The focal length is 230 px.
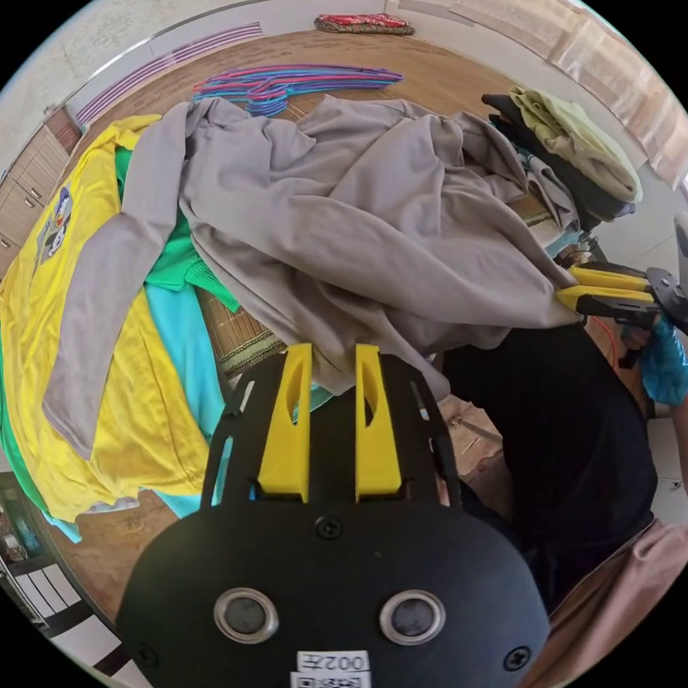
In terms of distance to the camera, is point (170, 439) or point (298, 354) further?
point (170, 439)

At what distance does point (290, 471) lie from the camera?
64 millimetres

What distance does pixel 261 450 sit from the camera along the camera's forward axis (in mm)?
69

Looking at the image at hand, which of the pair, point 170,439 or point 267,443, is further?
point 170,439

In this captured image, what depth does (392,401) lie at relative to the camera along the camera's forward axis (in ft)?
0.287

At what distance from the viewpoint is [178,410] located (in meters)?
0.147

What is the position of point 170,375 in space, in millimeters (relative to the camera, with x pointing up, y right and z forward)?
(-25, -137, 154)

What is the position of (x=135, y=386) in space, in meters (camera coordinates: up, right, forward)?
(-0.036, -0.176, 0.147)

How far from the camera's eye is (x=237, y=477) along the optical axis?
60mm

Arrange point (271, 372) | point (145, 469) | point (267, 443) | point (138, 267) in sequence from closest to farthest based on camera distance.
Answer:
point (267, 443) < point (271, 372) < point (145, 469) < point (138, 267)

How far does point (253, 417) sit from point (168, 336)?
0.489 ft

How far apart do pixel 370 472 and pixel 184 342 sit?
182 mm

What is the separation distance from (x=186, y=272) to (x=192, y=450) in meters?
0.153

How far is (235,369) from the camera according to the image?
0.586 feet

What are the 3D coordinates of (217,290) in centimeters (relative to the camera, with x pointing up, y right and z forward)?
(4.7, -10.9, 18.1)

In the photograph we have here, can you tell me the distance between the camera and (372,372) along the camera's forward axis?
10.0 cm

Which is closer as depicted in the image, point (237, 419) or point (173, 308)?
point (237, 419)

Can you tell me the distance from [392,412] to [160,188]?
23.7cm

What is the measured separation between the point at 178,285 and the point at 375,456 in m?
0.217

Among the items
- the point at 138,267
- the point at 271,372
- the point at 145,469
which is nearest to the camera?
the point at 271,372

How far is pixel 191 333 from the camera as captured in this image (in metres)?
0.175

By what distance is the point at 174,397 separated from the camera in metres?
0.149
